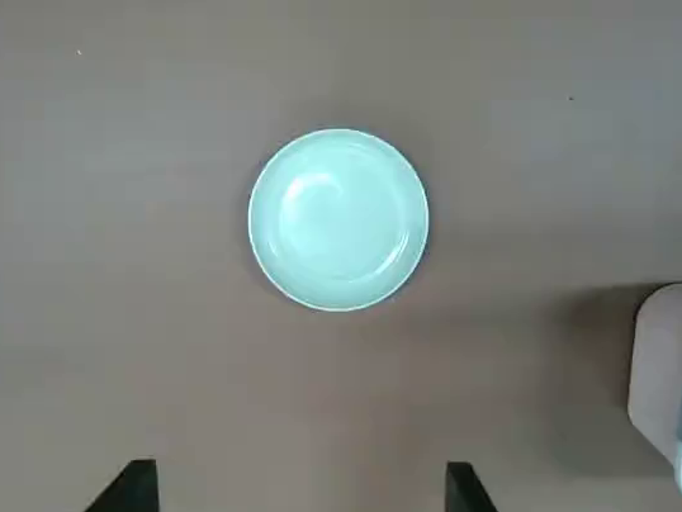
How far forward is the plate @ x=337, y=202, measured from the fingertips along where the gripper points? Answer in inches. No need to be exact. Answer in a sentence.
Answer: Depth-wise, along the approach, the plate @ x=337, y=202 lies in front of the fingers by 16in.
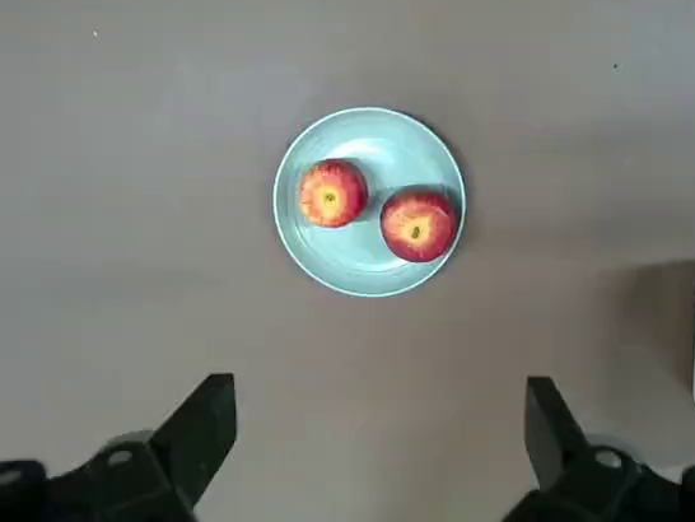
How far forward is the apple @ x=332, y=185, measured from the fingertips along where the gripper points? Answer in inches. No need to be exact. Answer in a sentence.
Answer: Depth-wise, along the approach, the apple @ x=332, y=185 lies in front of the fingers by 13in.
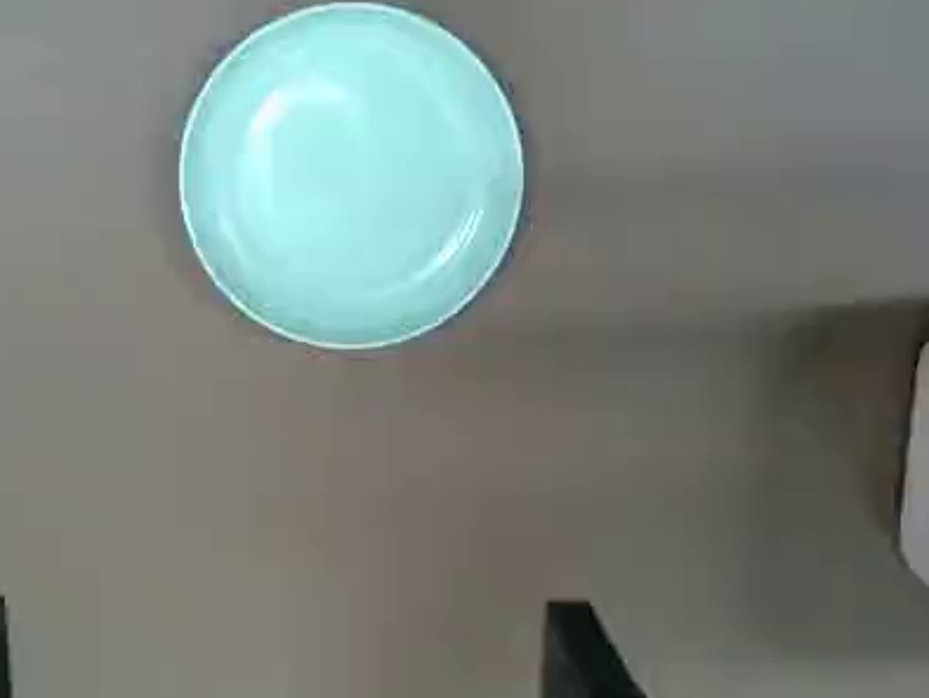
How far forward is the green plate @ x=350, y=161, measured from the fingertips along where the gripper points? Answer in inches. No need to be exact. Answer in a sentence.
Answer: Depth-wise, along the approach, the green plate @ x=350, y=161 lies in front of the fingers by 16in.
